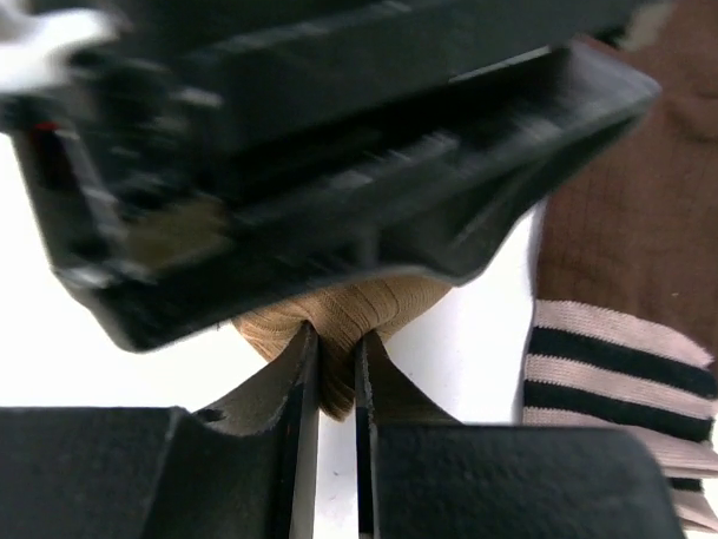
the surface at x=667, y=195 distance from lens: 179mm
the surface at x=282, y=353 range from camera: 112mm
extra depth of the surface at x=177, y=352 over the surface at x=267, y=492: 104mm
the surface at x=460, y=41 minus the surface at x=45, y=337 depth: -109mm
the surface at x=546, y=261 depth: 172mm
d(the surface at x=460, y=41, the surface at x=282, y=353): 81mm
